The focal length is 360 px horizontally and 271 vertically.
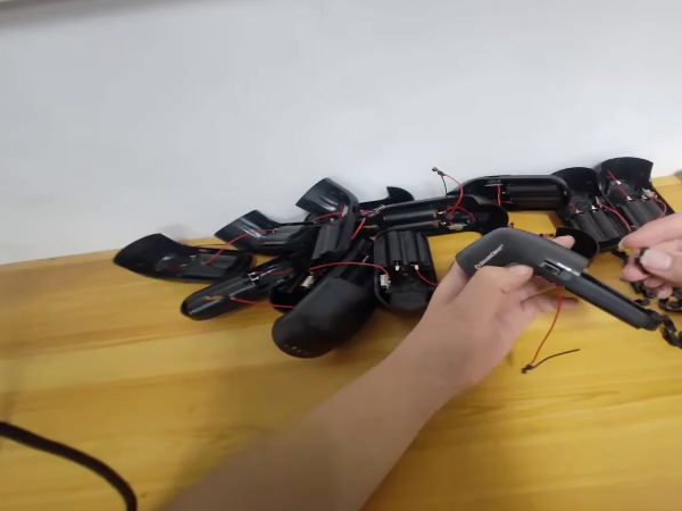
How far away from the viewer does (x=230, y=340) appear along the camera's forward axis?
40.9 centimetres

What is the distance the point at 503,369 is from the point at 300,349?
16.6 centimetres

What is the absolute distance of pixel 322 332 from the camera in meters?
0.330

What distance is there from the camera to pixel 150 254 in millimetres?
535

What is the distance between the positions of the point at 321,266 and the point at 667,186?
0.406m

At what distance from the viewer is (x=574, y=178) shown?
1.117ft

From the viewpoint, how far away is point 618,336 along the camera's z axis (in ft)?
0.793

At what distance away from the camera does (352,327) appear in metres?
0.345

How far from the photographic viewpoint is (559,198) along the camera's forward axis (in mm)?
324

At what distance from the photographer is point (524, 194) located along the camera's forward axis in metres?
0.347

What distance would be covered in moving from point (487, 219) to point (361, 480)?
0.319 m

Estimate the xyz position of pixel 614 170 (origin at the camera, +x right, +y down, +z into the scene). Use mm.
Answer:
(301, -133, 338)

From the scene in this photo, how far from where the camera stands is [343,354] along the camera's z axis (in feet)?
1.169

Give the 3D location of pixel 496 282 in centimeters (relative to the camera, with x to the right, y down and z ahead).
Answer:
(8.1, 2.0, 18.6)

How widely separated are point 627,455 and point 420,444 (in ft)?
0.464

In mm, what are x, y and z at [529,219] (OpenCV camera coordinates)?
(203, -55, 369)
